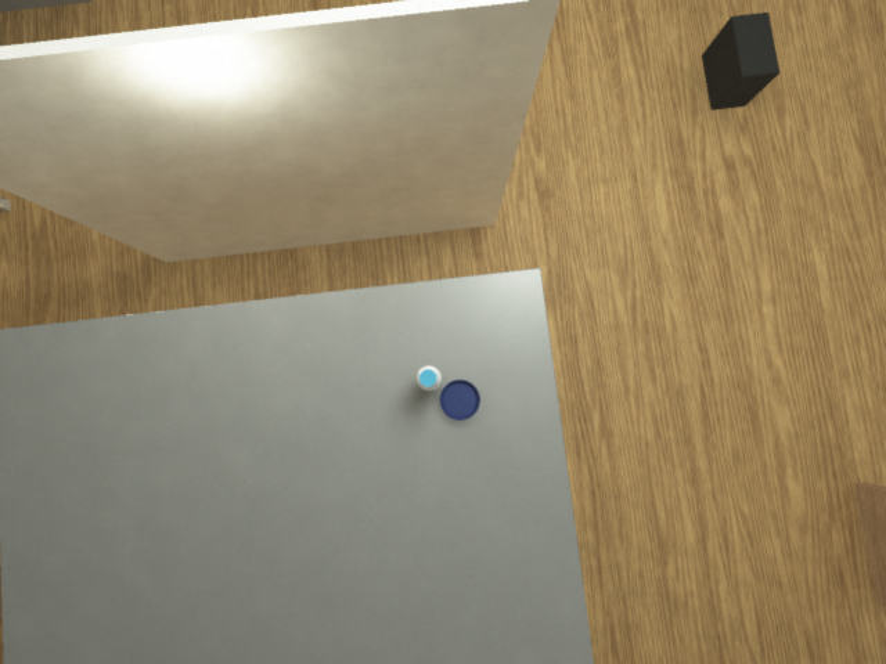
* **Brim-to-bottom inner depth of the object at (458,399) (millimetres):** 11
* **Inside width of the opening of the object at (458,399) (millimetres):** 76
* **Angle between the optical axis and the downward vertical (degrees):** 6
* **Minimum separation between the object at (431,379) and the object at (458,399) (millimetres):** 9
